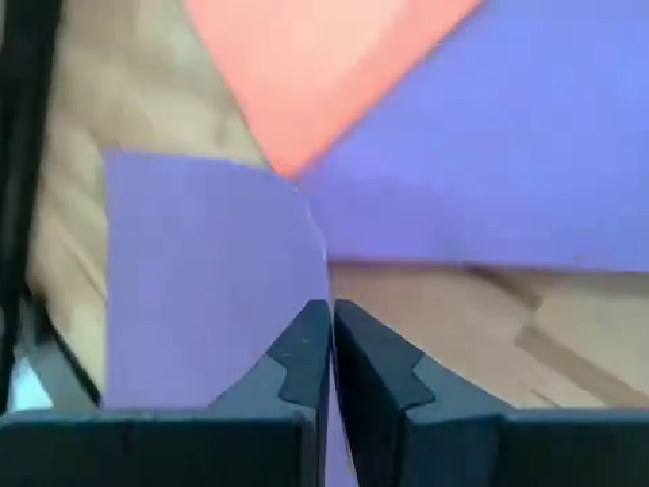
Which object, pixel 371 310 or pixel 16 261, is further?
pixel 16 261

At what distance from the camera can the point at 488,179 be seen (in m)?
0.16

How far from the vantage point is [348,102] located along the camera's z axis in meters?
0.19

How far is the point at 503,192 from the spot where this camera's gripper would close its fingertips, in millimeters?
83

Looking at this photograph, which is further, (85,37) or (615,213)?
(85,37)

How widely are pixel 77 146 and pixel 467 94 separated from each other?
313 mm

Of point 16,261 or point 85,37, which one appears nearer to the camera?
point 85,37

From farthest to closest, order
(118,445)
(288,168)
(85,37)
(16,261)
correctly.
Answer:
(16,261) → (85,37) → (288,168) → (118,445)

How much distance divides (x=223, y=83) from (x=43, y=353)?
35.0 centimetres

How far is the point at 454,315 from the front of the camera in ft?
0.56

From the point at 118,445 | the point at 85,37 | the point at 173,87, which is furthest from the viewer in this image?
the point at 85,37

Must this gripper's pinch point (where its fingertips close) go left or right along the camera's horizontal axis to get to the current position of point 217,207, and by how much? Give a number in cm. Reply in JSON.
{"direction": "left", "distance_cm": 6.2}

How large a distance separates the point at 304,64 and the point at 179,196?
0.362 feet

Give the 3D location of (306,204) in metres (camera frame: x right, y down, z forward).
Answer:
(-0.009, -0.018, 0.207)

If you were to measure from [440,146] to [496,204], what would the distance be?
0.099ft

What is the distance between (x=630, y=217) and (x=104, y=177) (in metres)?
0.31

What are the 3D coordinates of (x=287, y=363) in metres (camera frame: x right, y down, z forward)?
(-0.006, 0.019, 0.070)

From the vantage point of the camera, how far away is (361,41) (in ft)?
0.60

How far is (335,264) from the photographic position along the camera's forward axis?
20.0cm

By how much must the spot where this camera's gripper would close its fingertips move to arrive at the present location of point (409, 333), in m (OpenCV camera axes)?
(0.032, 0.018, 0.073)

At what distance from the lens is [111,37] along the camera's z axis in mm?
300

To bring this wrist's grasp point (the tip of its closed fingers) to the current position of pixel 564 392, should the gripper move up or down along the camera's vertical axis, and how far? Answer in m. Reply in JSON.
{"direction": "down", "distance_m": 0.031}

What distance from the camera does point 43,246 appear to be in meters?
0.40

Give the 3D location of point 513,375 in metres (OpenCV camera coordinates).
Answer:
(0.067, 0.047, 0.160)

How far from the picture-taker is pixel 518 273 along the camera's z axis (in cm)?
15.6

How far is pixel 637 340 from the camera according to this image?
138mm

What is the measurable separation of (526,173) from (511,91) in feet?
0.09
